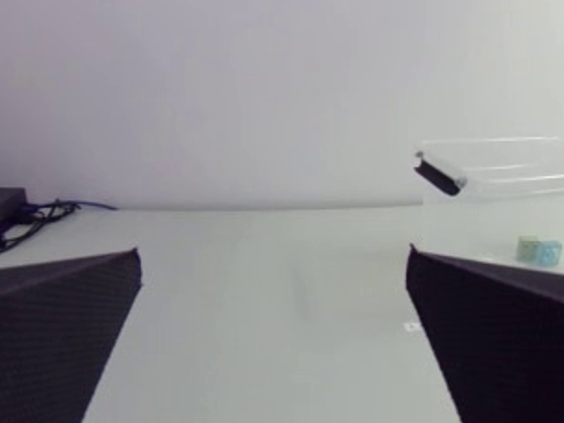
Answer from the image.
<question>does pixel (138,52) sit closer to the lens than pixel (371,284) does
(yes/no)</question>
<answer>no</answer>
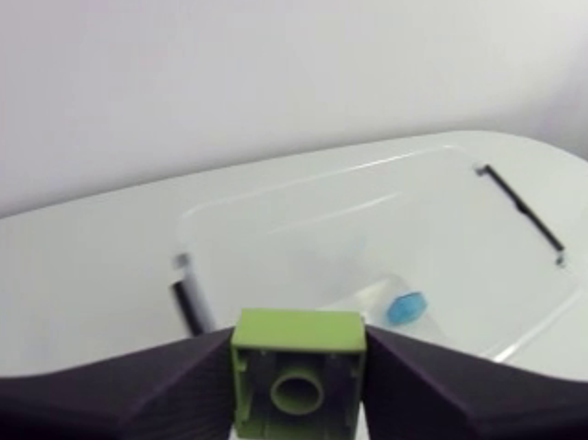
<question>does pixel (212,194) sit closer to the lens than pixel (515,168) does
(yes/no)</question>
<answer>yes</answer>
